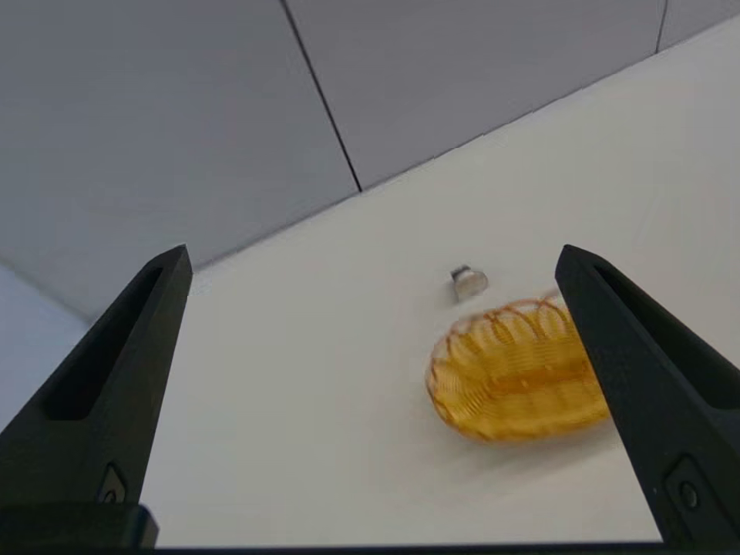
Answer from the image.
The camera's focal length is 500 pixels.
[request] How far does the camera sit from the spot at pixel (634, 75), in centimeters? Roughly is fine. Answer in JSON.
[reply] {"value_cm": 65}
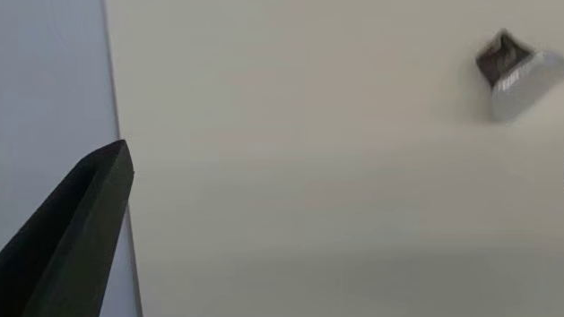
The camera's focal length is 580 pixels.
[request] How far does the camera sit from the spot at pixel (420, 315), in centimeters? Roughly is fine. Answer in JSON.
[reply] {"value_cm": 28}
